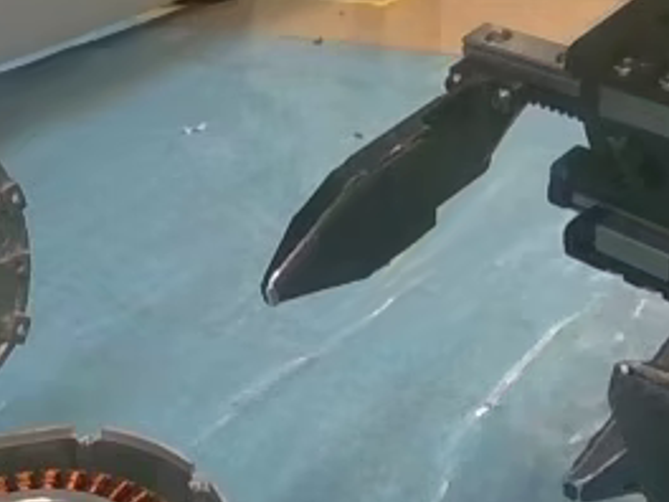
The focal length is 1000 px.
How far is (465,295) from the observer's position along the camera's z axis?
0.38 m

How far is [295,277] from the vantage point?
228 mm

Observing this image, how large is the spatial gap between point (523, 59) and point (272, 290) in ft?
0.24

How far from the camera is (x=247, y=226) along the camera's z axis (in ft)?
1.44

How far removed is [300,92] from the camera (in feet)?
2.00

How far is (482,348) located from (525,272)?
0.06 metres

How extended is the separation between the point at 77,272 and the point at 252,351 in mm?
100

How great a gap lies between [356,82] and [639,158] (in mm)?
410

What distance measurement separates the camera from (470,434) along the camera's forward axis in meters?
0.30

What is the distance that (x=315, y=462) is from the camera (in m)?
0.29

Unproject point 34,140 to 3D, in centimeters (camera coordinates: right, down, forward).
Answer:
(-16.9, -6.2, 54.7)

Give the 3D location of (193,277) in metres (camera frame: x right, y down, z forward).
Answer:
(-0.056, 0.011, 0.394)

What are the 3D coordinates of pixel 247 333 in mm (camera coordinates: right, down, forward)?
(-31, 30, 353)

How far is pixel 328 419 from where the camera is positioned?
306 mm

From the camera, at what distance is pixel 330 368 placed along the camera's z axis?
33.1 cm

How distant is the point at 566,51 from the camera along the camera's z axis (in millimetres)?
220
